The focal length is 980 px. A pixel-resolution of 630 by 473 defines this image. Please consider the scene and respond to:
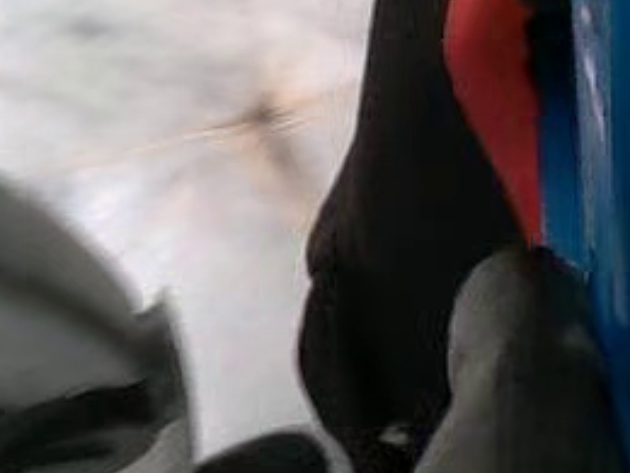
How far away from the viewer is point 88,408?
0.439m

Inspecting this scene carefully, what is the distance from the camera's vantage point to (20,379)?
1.335 ft

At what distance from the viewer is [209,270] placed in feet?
2.874

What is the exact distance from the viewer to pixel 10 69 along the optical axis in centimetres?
100.6

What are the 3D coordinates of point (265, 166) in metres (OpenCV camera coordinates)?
(-0.042, -0.065, 0.919)

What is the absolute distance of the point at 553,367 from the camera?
0.065 meters

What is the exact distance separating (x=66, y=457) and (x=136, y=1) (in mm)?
675

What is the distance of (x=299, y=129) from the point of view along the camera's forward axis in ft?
3.062

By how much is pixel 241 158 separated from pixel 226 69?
0.105 m

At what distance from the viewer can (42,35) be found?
3.347ft

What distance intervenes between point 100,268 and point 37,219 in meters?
0.048

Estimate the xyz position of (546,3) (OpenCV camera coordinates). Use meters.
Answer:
(0.026, -0.026, 0.104)

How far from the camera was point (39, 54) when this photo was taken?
100.9 centimetres

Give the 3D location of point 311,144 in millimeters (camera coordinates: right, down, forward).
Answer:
(0, -87, 924)

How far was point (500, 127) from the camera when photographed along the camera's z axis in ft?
0.384

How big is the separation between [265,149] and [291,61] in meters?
0.103

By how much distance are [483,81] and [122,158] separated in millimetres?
851
